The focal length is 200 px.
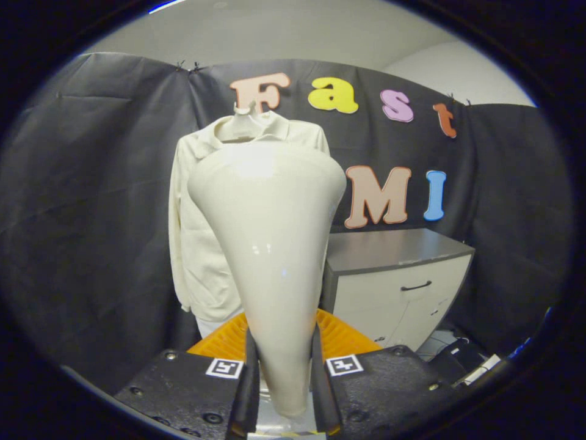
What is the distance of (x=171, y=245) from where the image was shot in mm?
480

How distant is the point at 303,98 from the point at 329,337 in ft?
3.036

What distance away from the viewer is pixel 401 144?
78.8 centimetres

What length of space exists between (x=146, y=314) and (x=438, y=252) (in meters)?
0.980

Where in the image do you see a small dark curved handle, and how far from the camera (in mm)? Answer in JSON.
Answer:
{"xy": [415, 285], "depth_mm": 468}

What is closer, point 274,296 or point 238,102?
point 274,296

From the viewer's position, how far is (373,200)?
84.0 cm

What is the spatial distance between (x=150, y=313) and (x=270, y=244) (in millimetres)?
708

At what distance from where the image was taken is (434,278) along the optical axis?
472 millimetres

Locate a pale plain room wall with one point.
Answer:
(281, 30)

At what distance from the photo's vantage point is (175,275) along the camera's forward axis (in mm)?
491

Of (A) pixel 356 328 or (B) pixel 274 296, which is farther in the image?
(A) pixel 356 328

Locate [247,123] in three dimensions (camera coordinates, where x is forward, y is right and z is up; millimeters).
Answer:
(446, -113, 282)

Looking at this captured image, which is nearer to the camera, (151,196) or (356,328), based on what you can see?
(356,328)

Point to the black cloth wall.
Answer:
(74, 201)

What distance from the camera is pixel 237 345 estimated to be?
0.271 feet

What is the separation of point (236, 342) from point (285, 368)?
0.038 m

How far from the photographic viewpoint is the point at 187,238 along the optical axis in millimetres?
463

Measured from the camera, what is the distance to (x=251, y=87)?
68.5cm

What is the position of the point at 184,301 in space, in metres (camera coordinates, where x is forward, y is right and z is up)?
(0.498, -0.330, -0.283)
